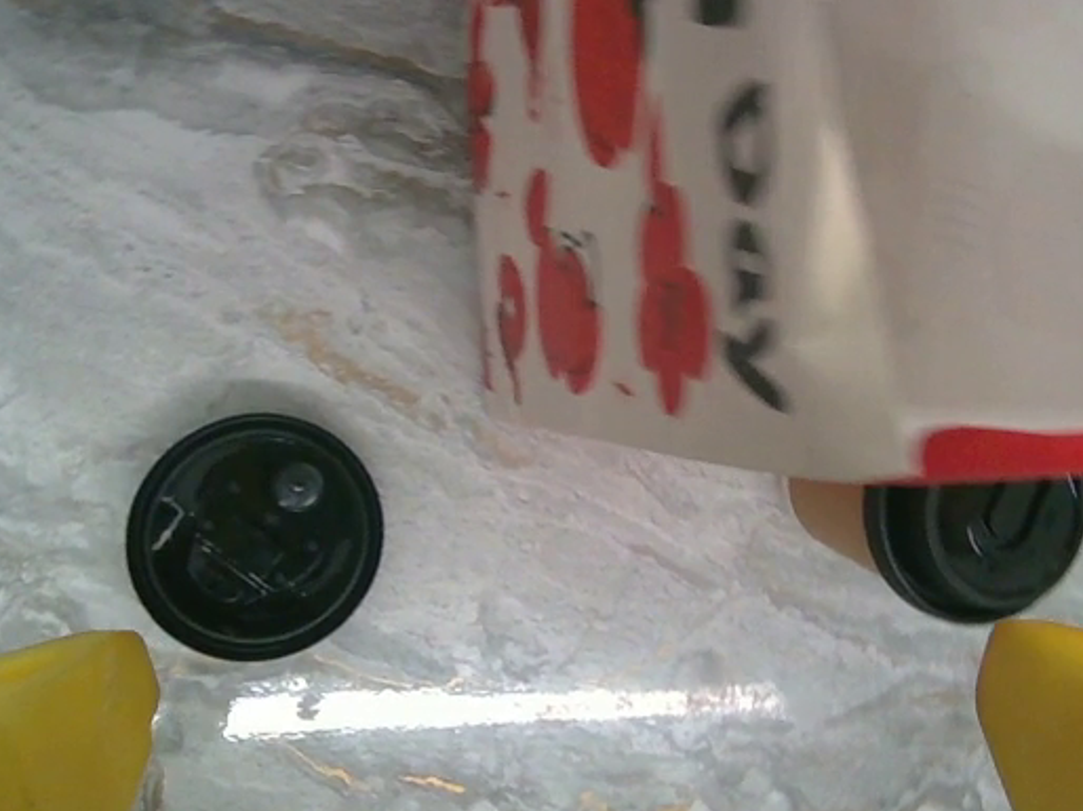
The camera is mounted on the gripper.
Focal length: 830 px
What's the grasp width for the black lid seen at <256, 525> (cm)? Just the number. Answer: 8.9
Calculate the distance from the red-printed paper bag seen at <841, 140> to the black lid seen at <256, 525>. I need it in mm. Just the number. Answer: 281
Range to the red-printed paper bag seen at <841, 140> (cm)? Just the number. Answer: 9.4
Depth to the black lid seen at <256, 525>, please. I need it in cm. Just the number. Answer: 31.7
